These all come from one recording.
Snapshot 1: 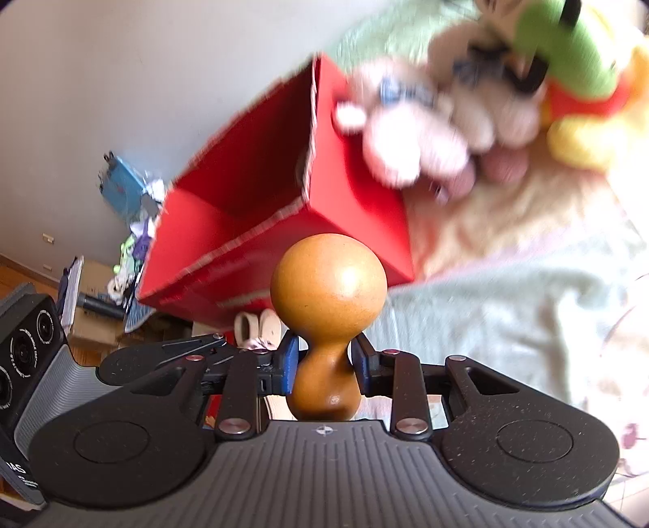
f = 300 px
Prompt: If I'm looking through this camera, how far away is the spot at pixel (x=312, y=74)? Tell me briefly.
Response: 225 mm, roughly.

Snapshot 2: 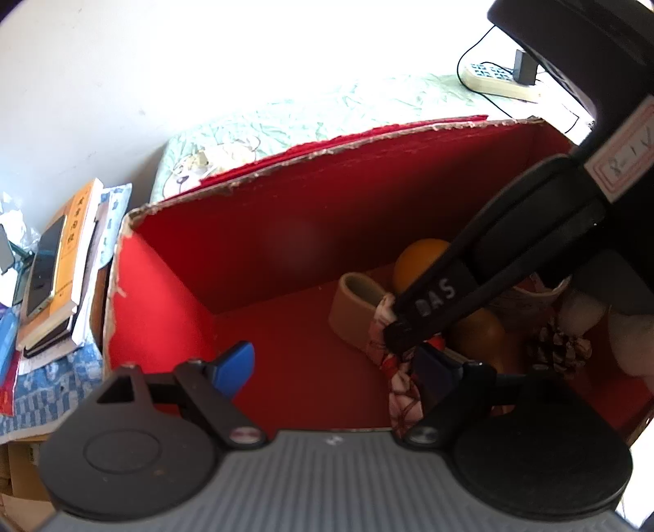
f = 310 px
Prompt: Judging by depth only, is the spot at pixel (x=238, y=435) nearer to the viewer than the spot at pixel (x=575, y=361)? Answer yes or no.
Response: Yes

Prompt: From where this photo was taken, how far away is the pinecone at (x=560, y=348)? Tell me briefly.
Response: Somewhere near 168 mm.

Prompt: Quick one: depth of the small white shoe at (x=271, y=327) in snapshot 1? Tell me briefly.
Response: The small white shoe at (x=271, y=327) in snapshot 1 sits about 297 mm away.

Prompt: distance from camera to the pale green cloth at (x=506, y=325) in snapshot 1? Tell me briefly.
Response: Approximately 172 mm.

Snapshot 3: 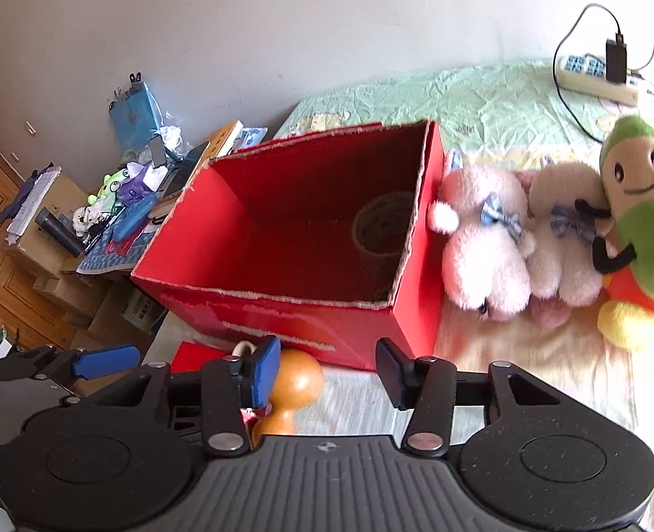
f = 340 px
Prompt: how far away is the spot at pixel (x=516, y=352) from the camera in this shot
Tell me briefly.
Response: That's 219 mm.

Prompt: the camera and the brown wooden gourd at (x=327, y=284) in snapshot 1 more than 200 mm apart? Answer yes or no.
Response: No

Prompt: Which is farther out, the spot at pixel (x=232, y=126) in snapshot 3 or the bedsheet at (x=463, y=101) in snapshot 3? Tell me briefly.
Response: That's the spot at pixel (x=232, y=126) in snapshot 3.

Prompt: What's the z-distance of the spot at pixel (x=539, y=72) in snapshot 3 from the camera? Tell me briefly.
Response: 400 mm, roughly.

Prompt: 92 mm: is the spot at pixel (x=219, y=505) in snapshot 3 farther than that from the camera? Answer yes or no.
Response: No

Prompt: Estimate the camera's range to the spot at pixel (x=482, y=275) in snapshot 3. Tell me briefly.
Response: It's roughly 181 mm from the lens.

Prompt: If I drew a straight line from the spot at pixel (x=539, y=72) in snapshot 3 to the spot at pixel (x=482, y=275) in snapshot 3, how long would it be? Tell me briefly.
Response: Roughly 463 mm in a straight line.

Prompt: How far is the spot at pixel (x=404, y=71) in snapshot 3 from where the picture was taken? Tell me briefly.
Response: Roughly 535 mm from the viewpoint.

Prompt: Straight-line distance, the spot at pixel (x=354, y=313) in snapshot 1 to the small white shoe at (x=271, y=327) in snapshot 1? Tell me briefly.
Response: That's roughly 210 mm.

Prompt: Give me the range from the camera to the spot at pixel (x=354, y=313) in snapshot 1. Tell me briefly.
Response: 103 mm, roughly.

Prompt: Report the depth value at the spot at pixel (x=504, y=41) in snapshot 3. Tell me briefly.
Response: 419 mm or so.

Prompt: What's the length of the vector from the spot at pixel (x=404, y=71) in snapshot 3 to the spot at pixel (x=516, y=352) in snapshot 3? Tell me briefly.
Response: I'd say 526 mm.

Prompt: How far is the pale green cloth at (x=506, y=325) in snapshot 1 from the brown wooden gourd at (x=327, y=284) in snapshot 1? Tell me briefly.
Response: Roughly 144 mm in a straight line.

